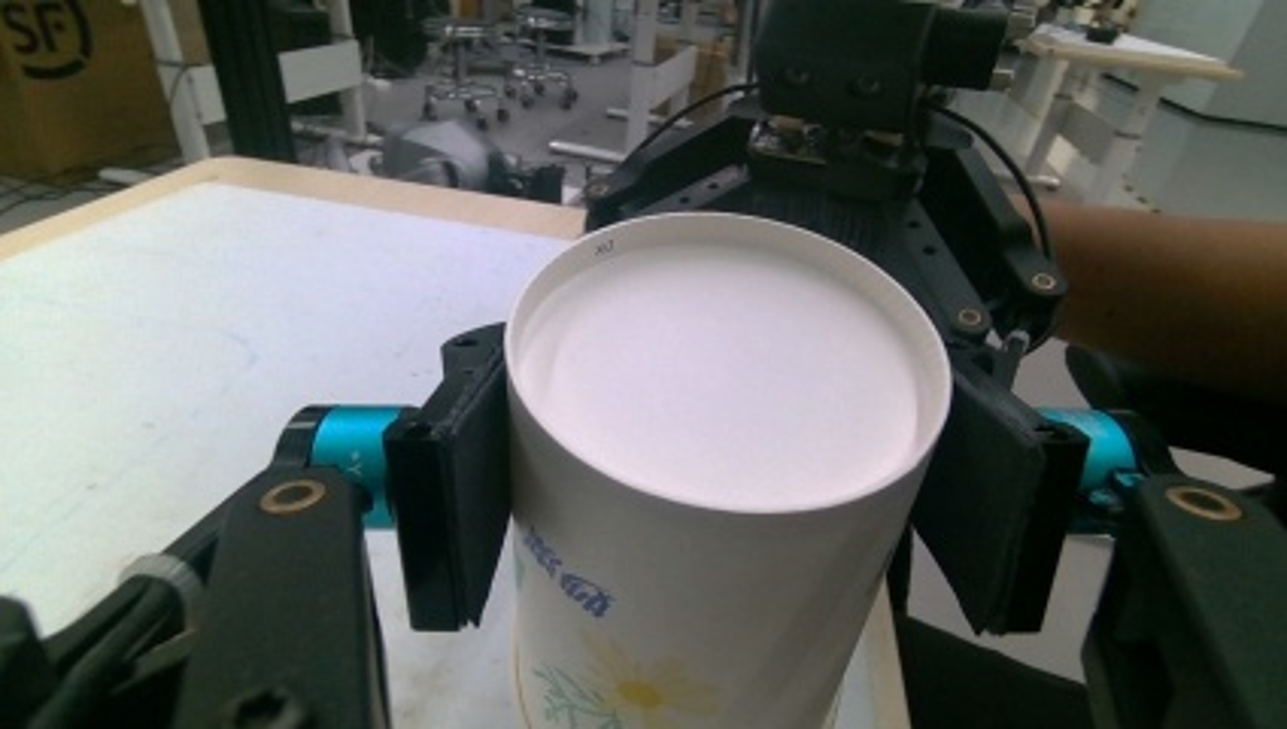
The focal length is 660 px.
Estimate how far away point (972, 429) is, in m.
0.085
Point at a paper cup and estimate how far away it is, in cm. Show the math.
Pixel: (730, 381)
Endpoints: (514, 470), (921, 470)
Span in the image = 921 - 514 = 407 px
True span ≈ 5.0 cm
Depth = focal length * true span / span in the image = 660 * 5.0 / 407 = 8.1 cm
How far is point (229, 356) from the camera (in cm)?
34.0
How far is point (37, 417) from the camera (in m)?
0.288
